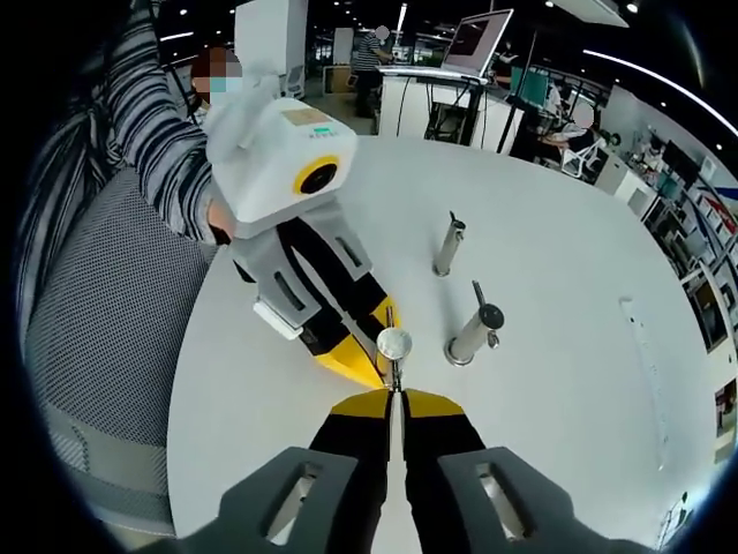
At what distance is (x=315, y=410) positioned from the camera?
159 mm

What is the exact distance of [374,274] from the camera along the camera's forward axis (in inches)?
9.46

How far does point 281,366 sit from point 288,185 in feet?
0.469

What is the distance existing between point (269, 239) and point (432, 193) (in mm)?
276

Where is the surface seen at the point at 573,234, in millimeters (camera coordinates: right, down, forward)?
(336, -83, 329)

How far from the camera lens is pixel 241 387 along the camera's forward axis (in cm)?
16.0

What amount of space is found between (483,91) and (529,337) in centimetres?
74.0

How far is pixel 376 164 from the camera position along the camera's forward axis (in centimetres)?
38.8

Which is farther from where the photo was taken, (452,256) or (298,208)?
(452,256)

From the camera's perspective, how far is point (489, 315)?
0.474ft

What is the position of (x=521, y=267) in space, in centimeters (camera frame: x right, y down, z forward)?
(16.9, -1.8, 26.5)

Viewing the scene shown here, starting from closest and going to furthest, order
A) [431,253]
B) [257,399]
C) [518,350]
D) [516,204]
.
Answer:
[257,399] < [518,350] < [431,253] < [516,204]

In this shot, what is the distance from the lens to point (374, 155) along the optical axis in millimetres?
413

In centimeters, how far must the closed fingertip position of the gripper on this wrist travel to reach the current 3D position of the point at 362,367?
2.6

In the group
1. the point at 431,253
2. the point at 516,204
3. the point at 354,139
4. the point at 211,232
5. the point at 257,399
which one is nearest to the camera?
the point at 354,139

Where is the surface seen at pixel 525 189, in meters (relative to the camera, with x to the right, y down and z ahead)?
(0.279, -0.182, 0.398)

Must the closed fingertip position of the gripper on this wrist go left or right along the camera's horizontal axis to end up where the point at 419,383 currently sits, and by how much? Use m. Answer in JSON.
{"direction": "right", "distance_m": 0.024}

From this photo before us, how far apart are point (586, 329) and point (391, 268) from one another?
9.82 inches

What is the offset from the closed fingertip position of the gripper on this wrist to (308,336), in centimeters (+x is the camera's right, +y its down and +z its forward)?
(-4.7, -3.0, 0.8)

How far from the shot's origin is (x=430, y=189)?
1.139 ft

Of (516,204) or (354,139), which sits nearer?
(354,139)

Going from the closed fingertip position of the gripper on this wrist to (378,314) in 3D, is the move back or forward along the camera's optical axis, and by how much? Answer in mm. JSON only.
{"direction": "forward", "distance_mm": 40}

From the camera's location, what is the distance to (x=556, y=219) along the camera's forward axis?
34.8 cm

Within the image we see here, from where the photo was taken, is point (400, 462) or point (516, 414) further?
point (516, 414)

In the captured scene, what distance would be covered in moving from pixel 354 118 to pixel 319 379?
3.377 meters

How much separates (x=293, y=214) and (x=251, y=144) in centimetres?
5.5

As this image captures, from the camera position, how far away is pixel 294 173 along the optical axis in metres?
0.092
